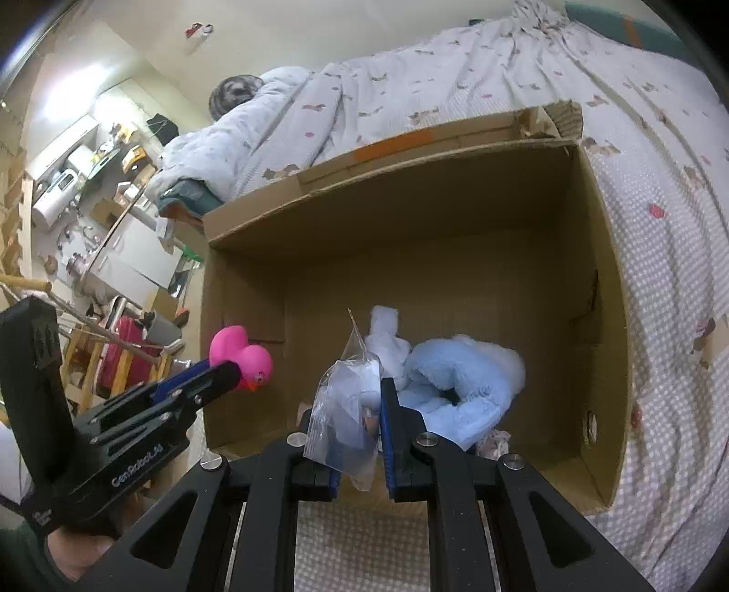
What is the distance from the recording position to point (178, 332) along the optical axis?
1620mm

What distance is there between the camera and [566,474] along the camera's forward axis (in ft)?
0.376

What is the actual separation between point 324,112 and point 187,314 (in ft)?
5.513

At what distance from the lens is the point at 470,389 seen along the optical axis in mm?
152

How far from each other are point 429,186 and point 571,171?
0.087m

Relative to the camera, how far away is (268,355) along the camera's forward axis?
0.185m

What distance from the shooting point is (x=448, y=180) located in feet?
0.467

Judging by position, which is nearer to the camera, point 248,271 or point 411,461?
point 411,461

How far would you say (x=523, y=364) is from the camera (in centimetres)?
18.0

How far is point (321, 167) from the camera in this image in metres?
0.325

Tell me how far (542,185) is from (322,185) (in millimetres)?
275

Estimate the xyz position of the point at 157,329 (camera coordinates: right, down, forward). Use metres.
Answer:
(-1.329, 0.091, 1.468)

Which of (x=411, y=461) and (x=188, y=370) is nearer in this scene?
(x=411, y=461)

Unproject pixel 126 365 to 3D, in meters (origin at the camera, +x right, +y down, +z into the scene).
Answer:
(-1.319, 0.280, 1.139)

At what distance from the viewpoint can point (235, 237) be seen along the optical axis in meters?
0.209

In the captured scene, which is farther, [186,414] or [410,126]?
[410,126]

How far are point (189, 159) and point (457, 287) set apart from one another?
59.8cm

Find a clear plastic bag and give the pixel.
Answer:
(346, 410)
